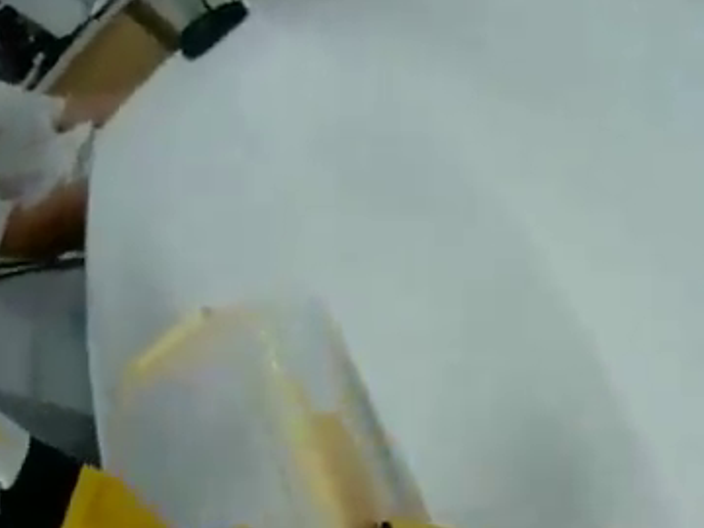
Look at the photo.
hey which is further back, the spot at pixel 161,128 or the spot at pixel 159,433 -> Farther: the spot at pixel 161,128
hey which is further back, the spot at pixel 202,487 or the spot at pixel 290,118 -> Farther: the spot at pixel 290,118
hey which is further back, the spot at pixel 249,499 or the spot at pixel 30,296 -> Farther: the spot at pixel 30,296
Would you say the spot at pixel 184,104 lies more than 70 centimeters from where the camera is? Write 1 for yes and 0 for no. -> 0
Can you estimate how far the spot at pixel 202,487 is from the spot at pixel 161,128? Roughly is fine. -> About 37 centimeters apart.
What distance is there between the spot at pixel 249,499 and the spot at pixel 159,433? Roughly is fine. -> approx 9 centimeters
